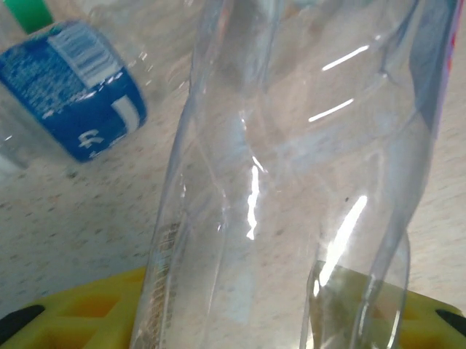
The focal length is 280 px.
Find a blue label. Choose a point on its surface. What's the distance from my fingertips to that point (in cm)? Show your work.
Where the fingertips would meet: pixel (236, 278), depth ≈ 9.3 cm
Blue label: pixel (65, 74), depth ≈ 12.4 cm
Ahead = object depth − fingertip depth = 12.4 − 9.3 = 3.1 cm
Right of the fingertips ≈ -7.5 cm
Down from the fingertips ≈ -7.8 cm
Distance = √(ahead² + right² + down²) = √(3.1² + (-7.5)² + (-7.8)²) = 11.3 cm
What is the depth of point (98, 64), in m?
0.13
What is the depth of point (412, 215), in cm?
21.3
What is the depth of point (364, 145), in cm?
22.2
